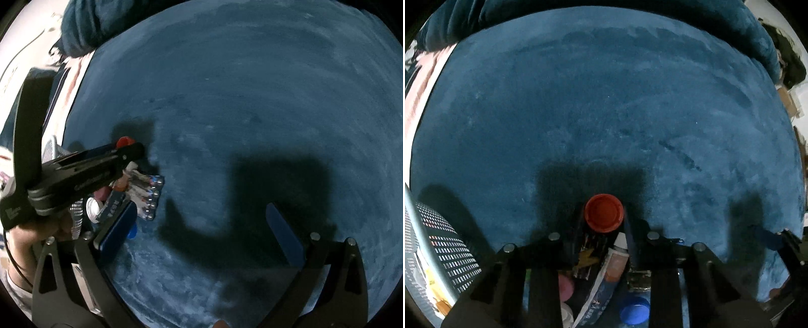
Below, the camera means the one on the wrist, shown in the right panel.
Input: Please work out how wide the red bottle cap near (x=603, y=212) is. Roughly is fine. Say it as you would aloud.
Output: Three centimetres
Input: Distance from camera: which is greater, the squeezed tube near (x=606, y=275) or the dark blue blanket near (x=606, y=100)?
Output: The dark blue blanket
